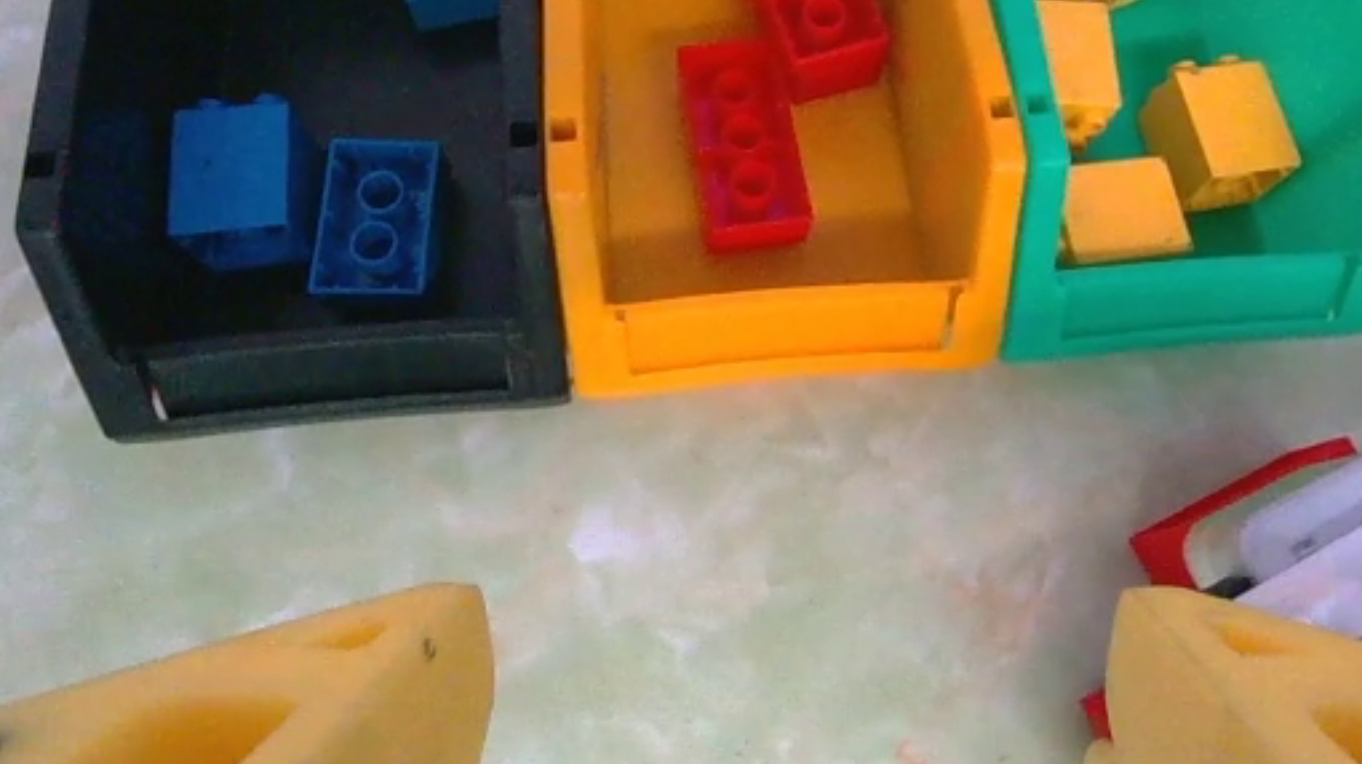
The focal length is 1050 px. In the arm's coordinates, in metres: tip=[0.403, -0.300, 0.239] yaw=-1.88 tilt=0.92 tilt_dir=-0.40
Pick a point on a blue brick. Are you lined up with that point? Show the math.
Blue brick: at (375, 252)
Going straight down, the gripper lands at: (705, 651)
Gap right in the picture ≈ -0.103 m
Gap up in the picture ≈ 0.107 m
Picture right, in the arm's axes = (cos(yaw), sin(yaw)) = (cos(-1.88), sin(-1.88)) = (-0.304, -0.953)
Picture up, in the arm's axes = (-sin(yaw), cos(yaw)) = (0.953, -0.304)
Move = gap right × picture right + gap up × picture up = -0.103 × (-0.304, -0.953) + 0.107 × (0.953, -0.304) = (0.133, 0.066) m
Goal = tip + move = (0.403, -0.300) + (0.133, 0.066) = (0.536, -0.234) m
Length of the move = √(0.133² + 0.066²) = 0.148 m
Lined up (within 0.02 m)? 0.148 ≥ 0.02, so no
